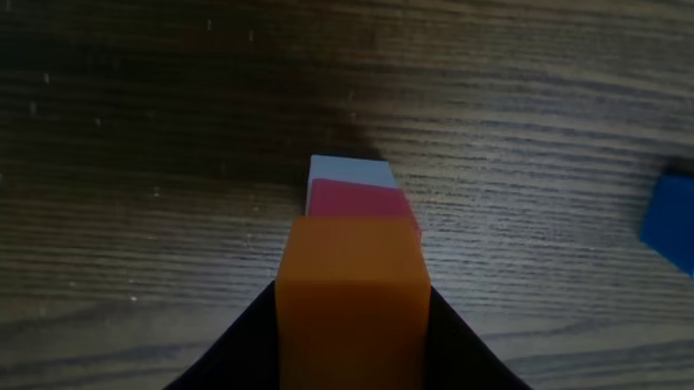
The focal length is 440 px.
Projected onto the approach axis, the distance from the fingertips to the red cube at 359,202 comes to 2.4 cm.
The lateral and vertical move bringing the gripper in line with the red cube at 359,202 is 0.2 cm to the right and 1.2 cm up.
